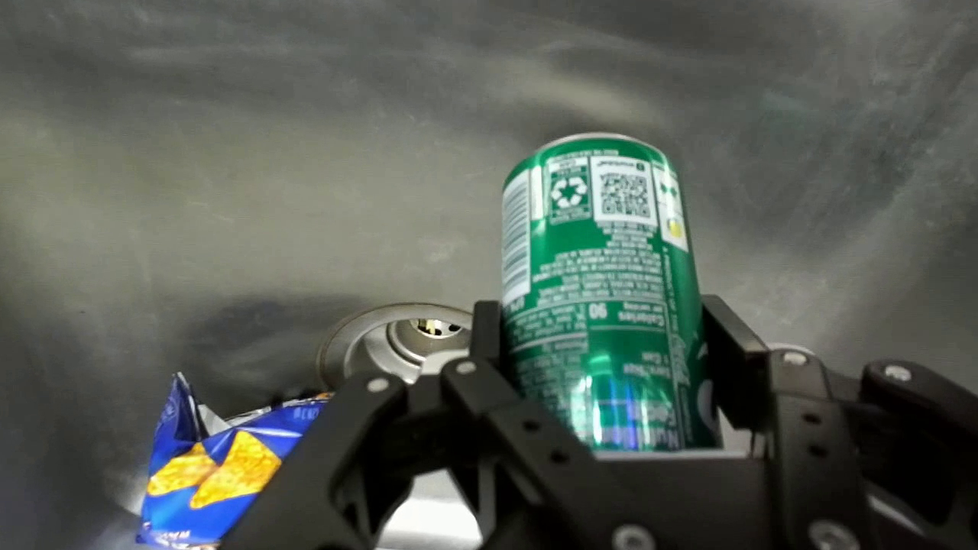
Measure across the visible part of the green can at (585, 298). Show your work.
Real size ≈ 5.2 cm
Opposite edges: (503, 309), (697, 284)
Size in the image = √((697 - 503)² + (309 - 284)²) = 196 px
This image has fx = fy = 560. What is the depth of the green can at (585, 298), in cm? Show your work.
Depth = focal length · real size / size in the image = 560 · 5.2 / 196 = 14.9 cm
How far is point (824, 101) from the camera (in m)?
0.183
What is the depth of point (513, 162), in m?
0.202
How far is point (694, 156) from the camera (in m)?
0.198
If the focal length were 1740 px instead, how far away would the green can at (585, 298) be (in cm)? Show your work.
Depth = focal length · real size / size in the image = 1740 · 5.2 / 196 = 46.2 cm
